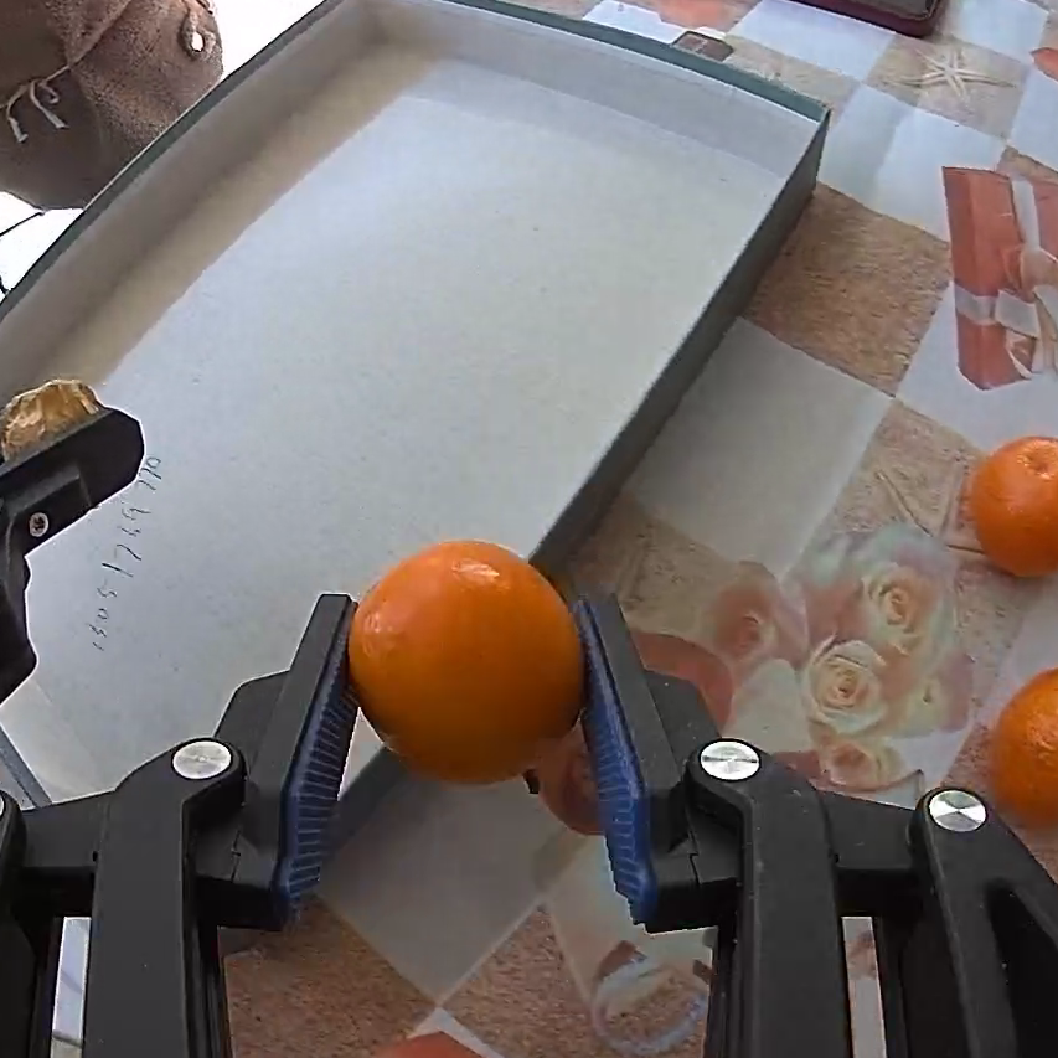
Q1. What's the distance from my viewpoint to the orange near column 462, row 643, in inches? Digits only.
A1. 3.8

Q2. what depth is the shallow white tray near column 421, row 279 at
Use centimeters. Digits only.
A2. 24.3

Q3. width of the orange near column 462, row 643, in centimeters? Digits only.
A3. 3.2

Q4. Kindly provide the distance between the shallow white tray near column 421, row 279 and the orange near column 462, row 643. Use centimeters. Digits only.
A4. 16.5

